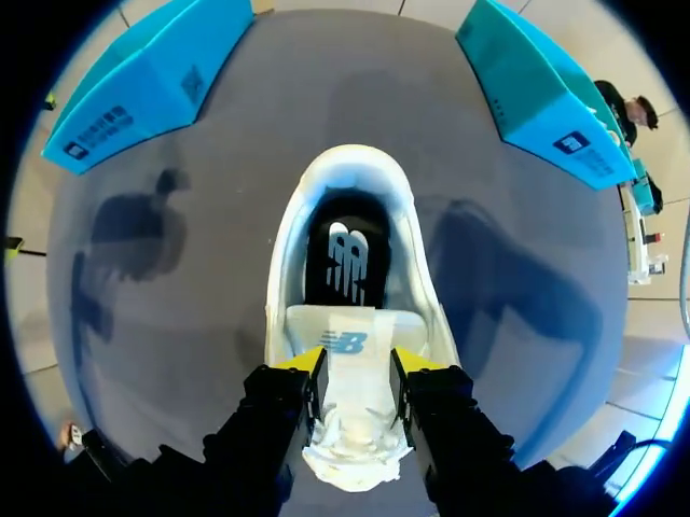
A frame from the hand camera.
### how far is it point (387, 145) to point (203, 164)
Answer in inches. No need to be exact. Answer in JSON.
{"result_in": 8}

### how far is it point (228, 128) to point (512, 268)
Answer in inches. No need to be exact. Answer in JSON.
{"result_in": 15}

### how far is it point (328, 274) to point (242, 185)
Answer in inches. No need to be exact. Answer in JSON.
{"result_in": 5}

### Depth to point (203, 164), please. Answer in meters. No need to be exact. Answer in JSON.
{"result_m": 0.19}

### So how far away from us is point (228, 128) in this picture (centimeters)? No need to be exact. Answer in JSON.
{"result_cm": 19}

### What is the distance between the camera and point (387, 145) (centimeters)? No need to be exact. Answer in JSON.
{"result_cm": 21}

